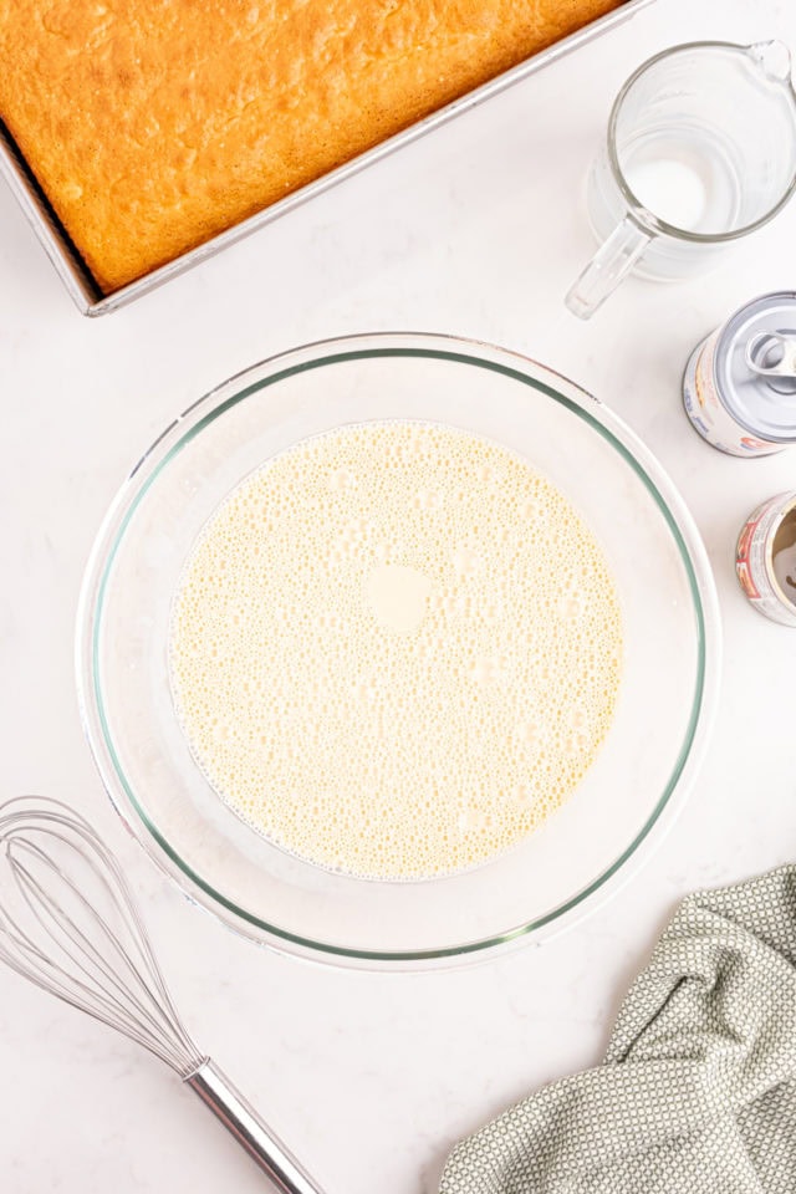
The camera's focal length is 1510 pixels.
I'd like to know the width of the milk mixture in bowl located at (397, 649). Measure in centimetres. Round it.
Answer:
The milk mixture in bowl located at (397, 649): about 22 centimetres.
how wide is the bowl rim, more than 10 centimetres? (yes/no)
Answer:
yes
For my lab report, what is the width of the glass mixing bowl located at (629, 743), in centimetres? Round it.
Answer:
About 30 centimetres across.
